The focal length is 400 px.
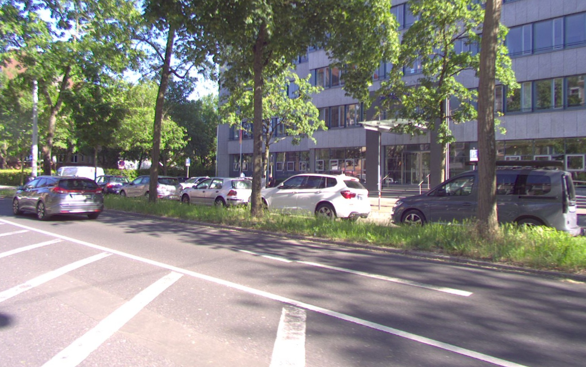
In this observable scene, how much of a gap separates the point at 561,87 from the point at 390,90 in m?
11.6

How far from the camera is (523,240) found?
7434mm

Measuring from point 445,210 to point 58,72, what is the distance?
25.7 meters

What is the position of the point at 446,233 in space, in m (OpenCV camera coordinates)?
(3.28, 1.04, 8.60)

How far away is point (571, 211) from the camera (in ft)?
28.4

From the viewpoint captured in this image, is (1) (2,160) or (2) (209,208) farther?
(1) (2,160)

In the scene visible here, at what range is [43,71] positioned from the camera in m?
21.7

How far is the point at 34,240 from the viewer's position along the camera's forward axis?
29.1ft

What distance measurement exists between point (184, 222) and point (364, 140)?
23.9m

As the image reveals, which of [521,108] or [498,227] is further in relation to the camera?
[521,108]

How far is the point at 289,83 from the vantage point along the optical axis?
30.0 meters

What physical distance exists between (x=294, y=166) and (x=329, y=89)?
980 cm

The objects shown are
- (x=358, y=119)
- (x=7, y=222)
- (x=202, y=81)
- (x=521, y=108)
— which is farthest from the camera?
(x=358, y=119)

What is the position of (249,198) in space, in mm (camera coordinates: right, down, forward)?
(-1597, 537, 14973)

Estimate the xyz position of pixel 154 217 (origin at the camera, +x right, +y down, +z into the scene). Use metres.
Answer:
(-4.95, 1.16, 14.47)

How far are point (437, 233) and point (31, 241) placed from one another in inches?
350

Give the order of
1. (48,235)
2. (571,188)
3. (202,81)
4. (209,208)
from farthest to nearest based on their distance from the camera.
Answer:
(202,81) > (209,208) > (48,235) > (571,188)

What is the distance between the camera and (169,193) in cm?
1990

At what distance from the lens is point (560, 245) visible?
24.1 feet

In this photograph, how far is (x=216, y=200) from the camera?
53.5 feet

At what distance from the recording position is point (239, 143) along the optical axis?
45.0 meters

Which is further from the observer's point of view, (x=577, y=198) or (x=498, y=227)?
(x=577, y=198)

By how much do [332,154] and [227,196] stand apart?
25.7 m
